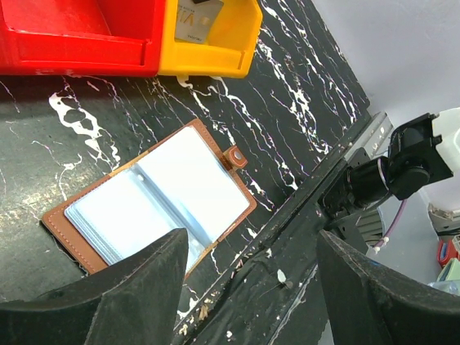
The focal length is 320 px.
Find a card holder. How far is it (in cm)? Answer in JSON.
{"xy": [184, 183], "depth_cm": 28.1}
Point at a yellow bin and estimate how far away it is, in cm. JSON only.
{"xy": [225, 55], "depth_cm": 33.1}
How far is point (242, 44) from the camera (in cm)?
34.8
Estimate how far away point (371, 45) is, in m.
0.64
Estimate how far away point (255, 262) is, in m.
0.34
